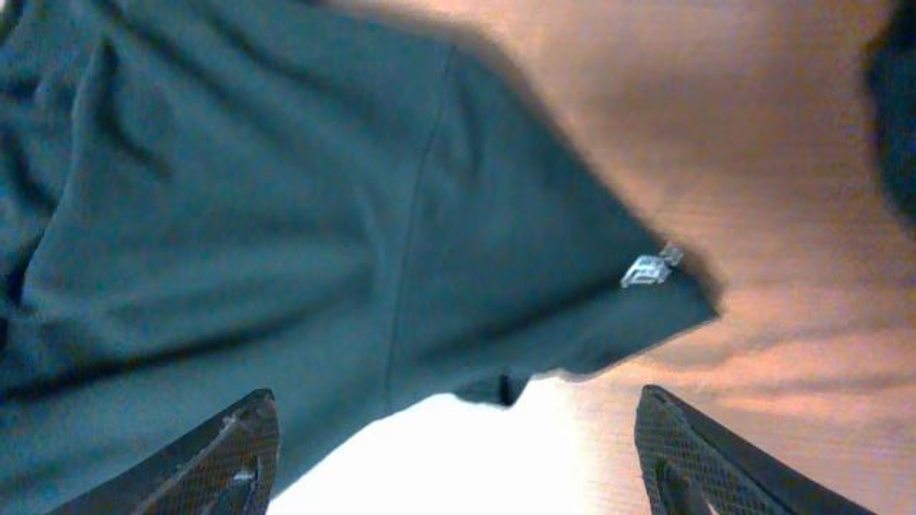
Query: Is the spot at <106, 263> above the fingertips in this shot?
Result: yes
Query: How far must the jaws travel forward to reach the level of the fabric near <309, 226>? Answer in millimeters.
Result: 168 millimetres
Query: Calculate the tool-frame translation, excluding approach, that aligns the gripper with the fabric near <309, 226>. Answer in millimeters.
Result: 81 millimetres left, 21 millimetres down
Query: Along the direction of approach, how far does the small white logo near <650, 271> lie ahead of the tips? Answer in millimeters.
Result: 127 millimetres
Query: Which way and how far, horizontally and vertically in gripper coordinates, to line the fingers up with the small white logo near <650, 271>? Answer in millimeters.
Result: 93 millimetres right, 28 millimetres down
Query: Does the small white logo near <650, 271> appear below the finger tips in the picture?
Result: no
